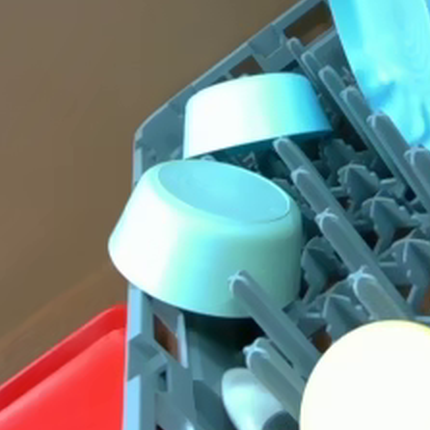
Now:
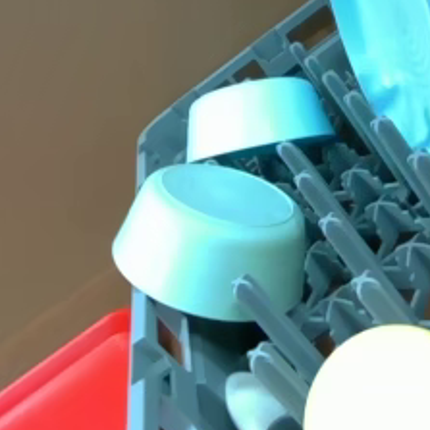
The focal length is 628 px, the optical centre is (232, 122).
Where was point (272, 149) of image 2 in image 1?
[269, 145]
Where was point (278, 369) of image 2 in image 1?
[275, 365]
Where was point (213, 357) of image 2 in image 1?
[209, 353]
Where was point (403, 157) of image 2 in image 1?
[400, 152]
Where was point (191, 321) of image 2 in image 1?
[188, 317]
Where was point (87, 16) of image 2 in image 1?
[84, 12]
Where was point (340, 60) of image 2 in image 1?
[337, 56]
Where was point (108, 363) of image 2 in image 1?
[105, 359]
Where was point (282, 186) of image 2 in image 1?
[279, 181]
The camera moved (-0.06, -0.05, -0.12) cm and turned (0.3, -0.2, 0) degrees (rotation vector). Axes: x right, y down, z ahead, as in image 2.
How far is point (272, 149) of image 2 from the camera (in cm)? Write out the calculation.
In image 1: (269, 145)
Lens distortion: small
Without the rotation = (269, 145) rotated by (-0.3, 0.2, 0) degrees = (271, 148)
Disparity in x = 271 - 272 = -1 px, too small to triangulate
Depth by eye ≈ 44.0 cm
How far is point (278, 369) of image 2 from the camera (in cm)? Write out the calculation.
In image 1: (275, 365)
Lens distortion: small
Without the rotation = (275, 365) rotated by (-0.3, 0.2, 0) degrees = (277, 369)
Disparity in x = 277 - 278 = -1 px, too small to triangulate
Depth by eye ≈ 26.3 cm
